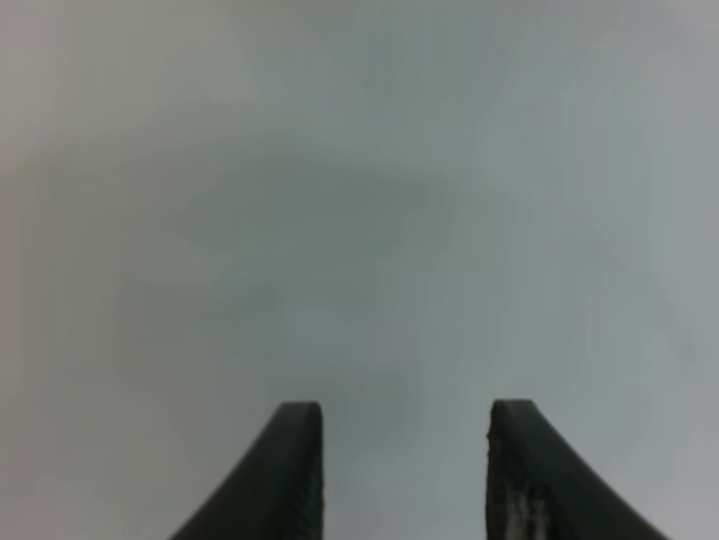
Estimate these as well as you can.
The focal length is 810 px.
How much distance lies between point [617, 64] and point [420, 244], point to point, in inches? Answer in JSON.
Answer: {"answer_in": 4.1}
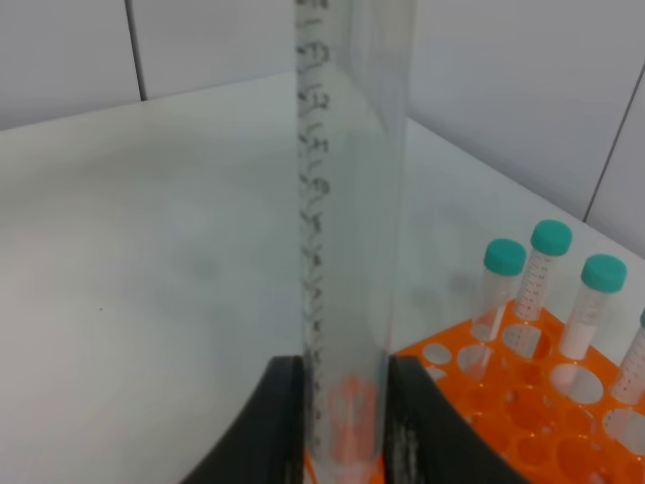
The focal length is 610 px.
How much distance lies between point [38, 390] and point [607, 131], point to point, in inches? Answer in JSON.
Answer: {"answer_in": 19.3}
